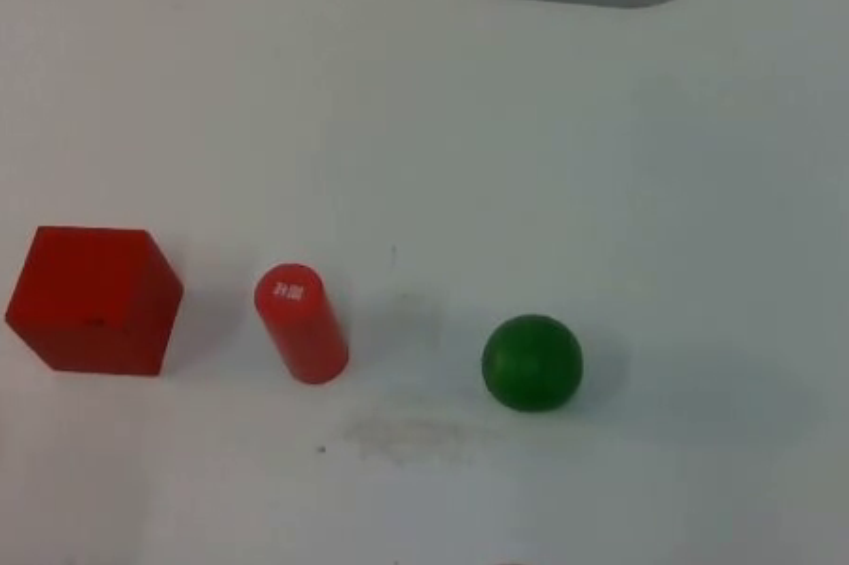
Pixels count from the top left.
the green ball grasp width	44 mm
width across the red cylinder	28 mm
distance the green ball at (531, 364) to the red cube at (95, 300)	187 mm
